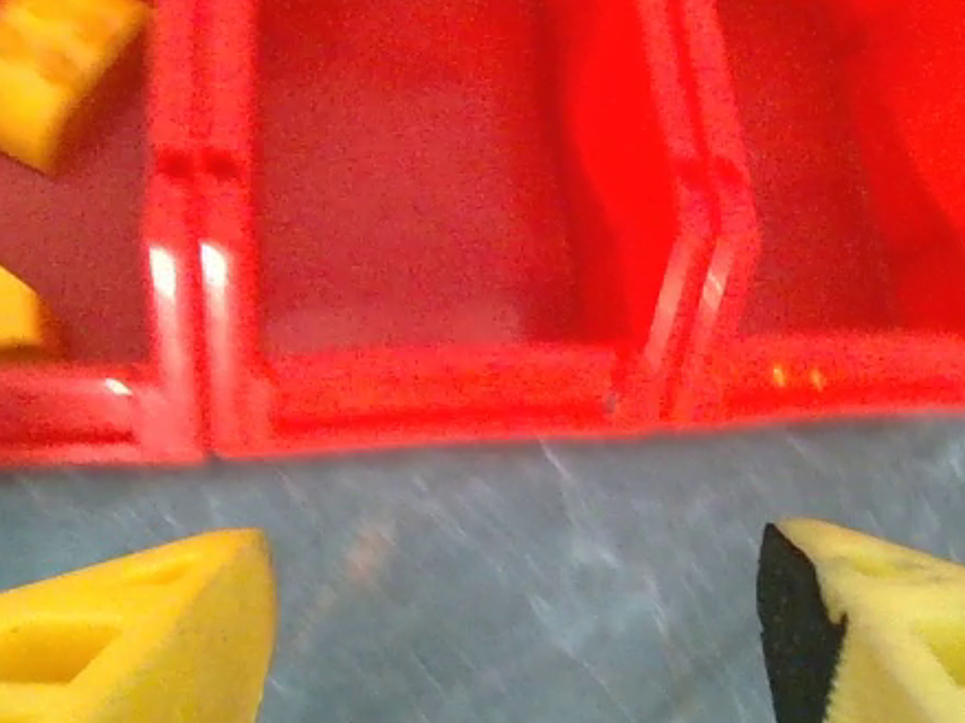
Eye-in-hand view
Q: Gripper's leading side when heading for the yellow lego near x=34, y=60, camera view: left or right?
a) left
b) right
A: a)
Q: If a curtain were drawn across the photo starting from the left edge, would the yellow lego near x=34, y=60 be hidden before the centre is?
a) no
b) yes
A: b)
